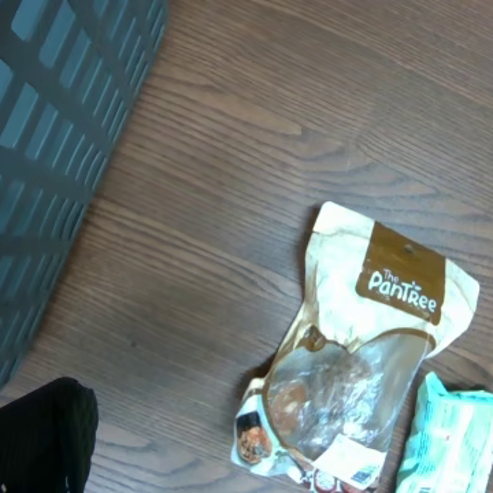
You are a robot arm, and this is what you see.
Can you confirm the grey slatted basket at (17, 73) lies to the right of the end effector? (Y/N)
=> N
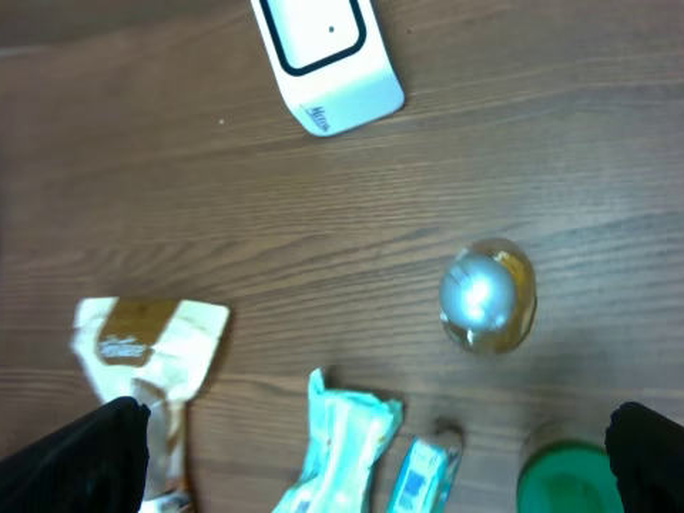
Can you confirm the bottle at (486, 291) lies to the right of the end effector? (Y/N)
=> Y
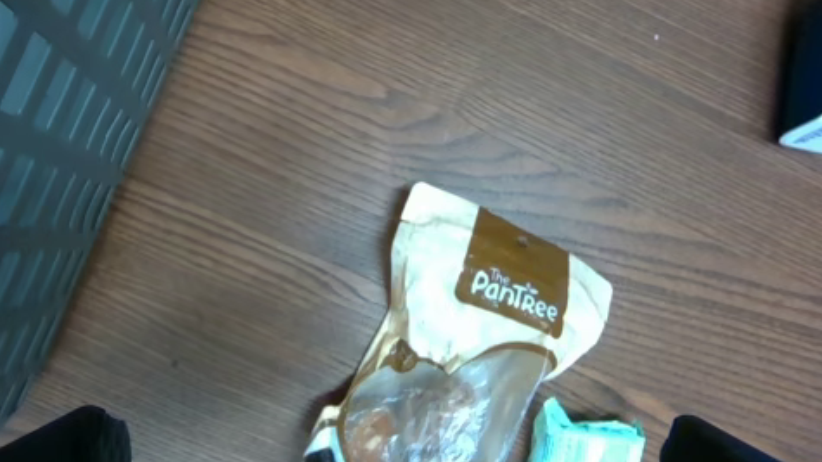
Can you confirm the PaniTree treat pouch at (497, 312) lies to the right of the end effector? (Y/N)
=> Y
